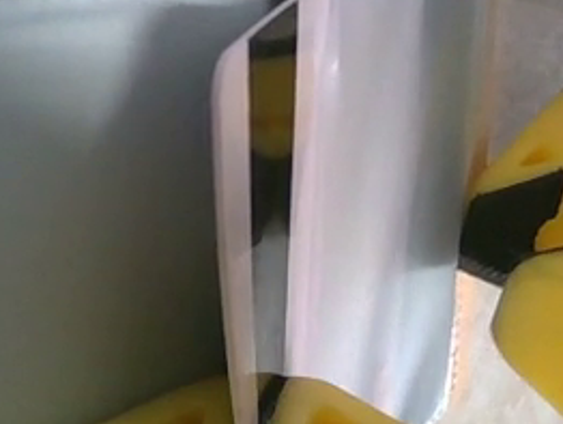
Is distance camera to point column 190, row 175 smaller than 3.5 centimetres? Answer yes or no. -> no
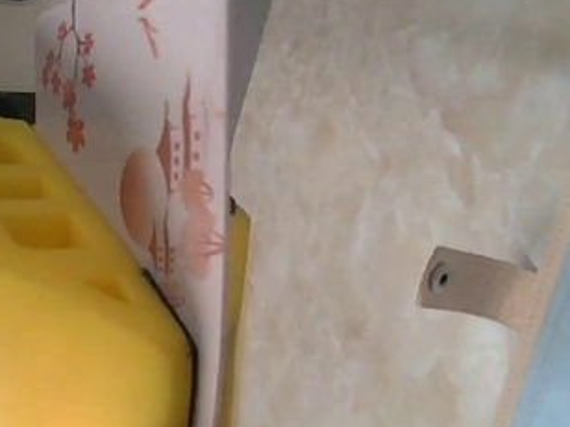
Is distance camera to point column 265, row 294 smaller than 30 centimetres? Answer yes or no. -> no
